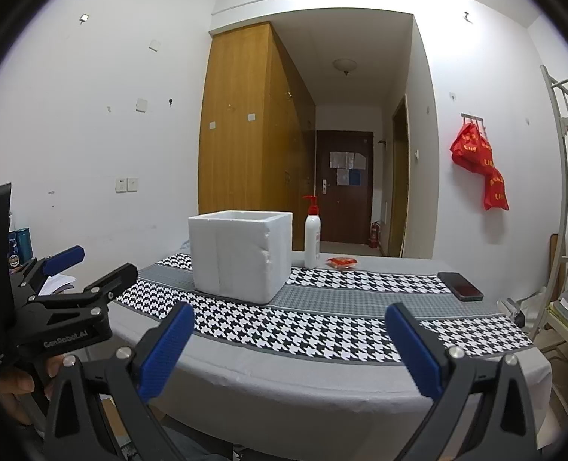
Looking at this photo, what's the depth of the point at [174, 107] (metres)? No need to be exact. It's roughly 1.40 metres from the lens.
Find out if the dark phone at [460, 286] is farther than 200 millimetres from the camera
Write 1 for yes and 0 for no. 1
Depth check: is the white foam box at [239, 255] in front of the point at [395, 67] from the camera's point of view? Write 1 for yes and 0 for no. 1
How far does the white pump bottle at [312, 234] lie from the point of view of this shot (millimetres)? Roughly 607 millimetres.
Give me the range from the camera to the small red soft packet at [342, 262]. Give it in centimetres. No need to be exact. Its depth is about 61 centimetres.
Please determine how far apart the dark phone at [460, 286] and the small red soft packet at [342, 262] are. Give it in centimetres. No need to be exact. The distance is about 33 centimetres.
